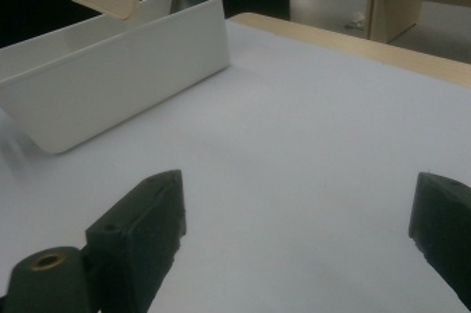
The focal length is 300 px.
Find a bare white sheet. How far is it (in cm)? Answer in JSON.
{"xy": [302, 146], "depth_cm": 29.9}
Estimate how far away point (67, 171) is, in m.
0.311
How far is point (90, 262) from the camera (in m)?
0.064
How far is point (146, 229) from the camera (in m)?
0.070
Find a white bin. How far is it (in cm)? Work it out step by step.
Position in the image: (103, 76)
Edges: (3, 110), (225, 30)
Size in pixels = sqrt((225 - 3)**2 + (110 - 30)**2) = 236 px
Actual size ~ 25.6 cm
Distance from the camera = focal length * actual size / size in pixels = 300 * 25.6 / 236 = 32.5 cm
